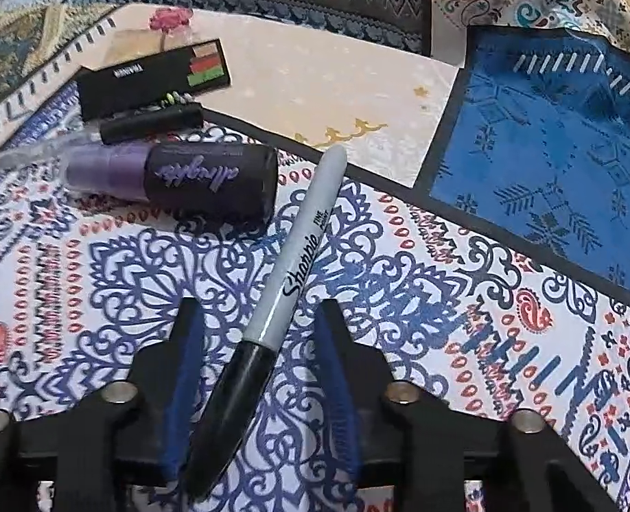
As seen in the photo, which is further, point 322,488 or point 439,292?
point 439,292

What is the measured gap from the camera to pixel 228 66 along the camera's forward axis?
194mm

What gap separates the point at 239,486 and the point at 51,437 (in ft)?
0.202

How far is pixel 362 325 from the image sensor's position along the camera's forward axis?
0.136m

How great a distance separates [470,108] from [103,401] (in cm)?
18.9

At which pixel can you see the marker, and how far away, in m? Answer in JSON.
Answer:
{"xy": [281, 290], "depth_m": 0.130}

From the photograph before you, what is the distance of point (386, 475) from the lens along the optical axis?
0.072 m

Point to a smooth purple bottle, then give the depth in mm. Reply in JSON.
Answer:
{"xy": [178, 180], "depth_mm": 135}

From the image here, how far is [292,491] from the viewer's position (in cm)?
11.1

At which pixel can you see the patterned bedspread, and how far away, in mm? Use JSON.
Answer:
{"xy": [575, 139], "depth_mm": 180}

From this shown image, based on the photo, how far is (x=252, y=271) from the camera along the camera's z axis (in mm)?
143

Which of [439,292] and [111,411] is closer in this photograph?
[111,411]

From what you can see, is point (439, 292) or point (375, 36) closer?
point (439, 292)

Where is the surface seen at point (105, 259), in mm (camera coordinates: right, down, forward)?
(-77, 3, 143)

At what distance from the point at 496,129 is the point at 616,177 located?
0.233 feet

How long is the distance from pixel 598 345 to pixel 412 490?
0.116m

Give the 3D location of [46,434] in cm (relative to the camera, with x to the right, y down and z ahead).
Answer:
(-5.1, 3.8, 6.7)

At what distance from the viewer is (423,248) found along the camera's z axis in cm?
15.0

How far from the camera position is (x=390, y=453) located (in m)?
0.073

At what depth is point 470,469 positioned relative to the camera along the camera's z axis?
7.4 cm
